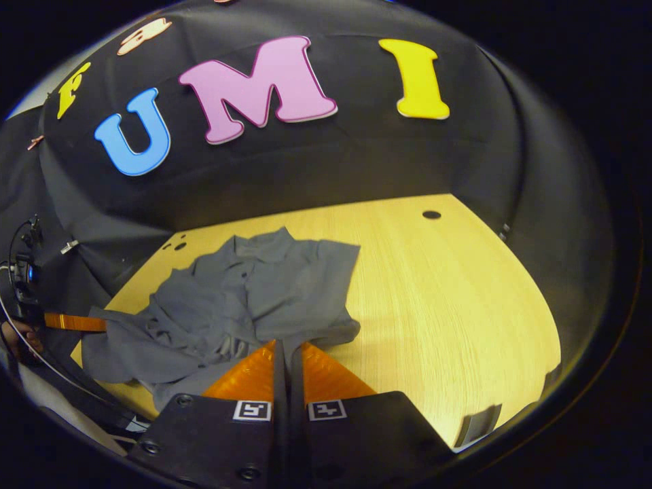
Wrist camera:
Find the distance between the surface at x=165, y=196 and the surface at x=401, y=298.
=> roughly 766mm
whether the surface at x=245, y=97 is farther from the viewer than the surface at x=276, y=384
(Y/N)
=> Y
Determine whether the surface at x=165, y=196 is positioned at a distance of less than 900mm from the camera. (Y/N)
=> Y
Depth-wise, which is further back, the surface at x=401, y=298 or the surface at x=127, y=156?
=> the surface at x=127, y=156
how far away is the surface at x=420, y=116 from the camera in this shot
=> roughly 449mm
What's the camera's distance to the surface at x=432, y=117?
=> roughly 446mm
